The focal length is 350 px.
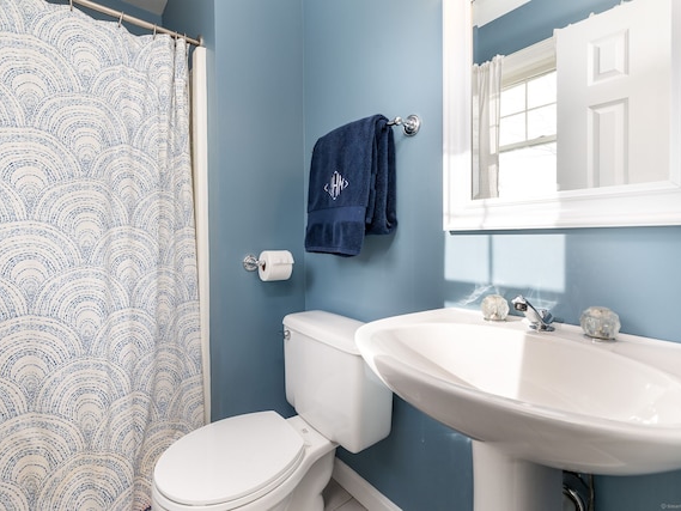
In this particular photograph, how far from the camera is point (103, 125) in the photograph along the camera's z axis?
1274 millimetres

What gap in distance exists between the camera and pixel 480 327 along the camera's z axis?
0.78 m

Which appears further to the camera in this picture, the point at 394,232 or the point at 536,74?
the point at 394,232

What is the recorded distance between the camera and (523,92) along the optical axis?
860 millimetres

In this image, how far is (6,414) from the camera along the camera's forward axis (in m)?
1.11

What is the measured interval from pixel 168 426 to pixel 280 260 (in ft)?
2.70

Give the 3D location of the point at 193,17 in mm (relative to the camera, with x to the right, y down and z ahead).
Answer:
(-659, -1066, 1554)

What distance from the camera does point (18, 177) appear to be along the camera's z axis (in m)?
1.13

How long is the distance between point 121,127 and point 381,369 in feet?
4.37

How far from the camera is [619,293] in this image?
27.3 inches

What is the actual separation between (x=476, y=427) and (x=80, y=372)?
1.35m

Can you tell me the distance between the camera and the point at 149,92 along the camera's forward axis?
4.53 ft

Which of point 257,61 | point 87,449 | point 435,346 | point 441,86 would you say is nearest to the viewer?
point 435,346

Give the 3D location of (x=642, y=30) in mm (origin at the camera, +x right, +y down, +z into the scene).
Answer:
(581, -434, 668)

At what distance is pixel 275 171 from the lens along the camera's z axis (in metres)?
1.55

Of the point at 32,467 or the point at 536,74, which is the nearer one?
the point at 536,74

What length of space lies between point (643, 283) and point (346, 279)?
925mm

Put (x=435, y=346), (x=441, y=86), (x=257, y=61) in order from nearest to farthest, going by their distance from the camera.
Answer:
1. (x=435, y=346)
2. (x=441, y=86)
3. (x=257, y=61)

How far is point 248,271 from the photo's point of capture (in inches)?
58.2

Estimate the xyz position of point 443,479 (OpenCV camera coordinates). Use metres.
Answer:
(0.31, 0.67, 1.04)

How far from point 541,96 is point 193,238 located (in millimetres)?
1325

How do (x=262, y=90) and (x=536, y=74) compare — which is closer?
(x=536, y=74)

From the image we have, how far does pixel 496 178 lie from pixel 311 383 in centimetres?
88
